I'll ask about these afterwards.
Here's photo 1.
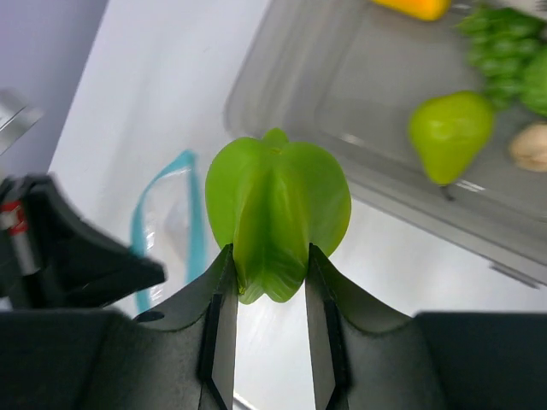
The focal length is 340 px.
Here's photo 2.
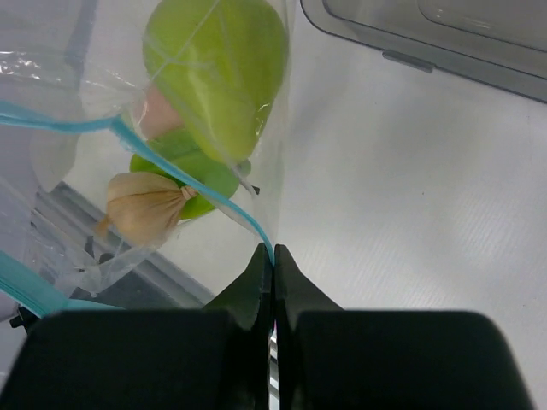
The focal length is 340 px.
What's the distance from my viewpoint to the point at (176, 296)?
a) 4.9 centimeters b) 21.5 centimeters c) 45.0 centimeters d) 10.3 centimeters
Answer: c
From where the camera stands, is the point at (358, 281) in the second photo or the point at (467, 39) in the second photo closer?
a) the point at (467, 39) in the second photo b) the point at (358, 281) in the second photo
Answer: a
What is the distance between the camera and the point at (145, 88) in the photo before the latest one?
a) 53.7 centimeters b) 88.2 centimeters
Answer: a
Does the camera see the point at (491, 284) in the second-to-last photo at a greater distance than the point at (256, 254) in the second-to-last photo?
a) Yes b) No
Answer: a
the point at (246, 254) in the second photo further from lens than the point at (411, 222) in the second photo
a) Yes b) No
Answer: a
